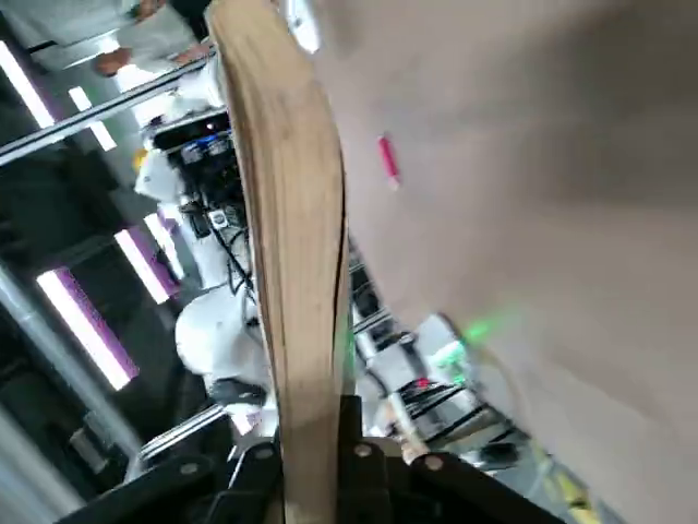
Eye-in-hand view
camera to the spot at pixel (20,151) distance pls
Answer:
1306 mm
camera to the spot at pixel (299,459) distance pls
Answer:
108 mm
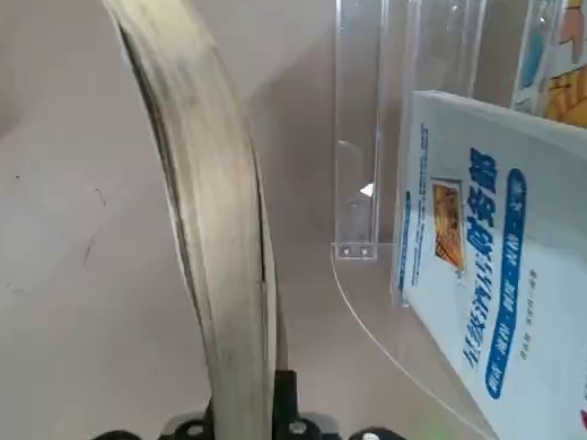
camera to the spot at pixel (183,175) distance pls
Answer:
94 mm
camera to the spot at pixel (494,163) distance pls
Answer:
220 mm
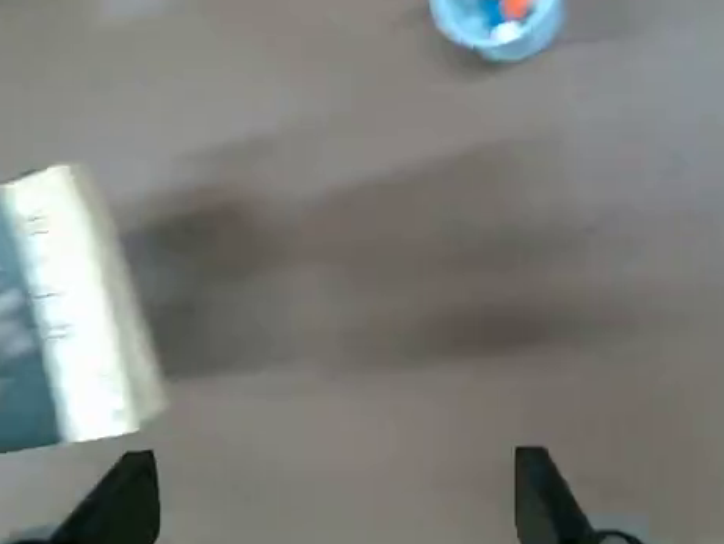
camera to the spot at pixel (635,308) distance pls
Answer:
527 mm
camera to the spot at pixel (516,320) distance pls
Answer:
572 mm
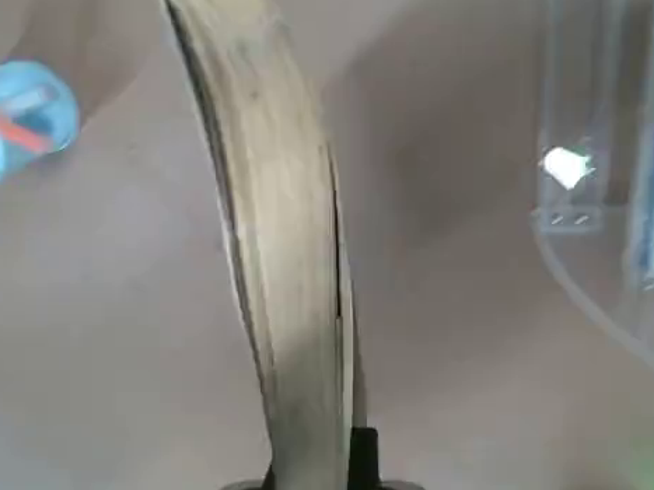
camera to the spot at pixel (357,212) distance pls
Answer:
484 mm
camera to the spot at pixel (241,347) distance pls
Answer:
599 mm
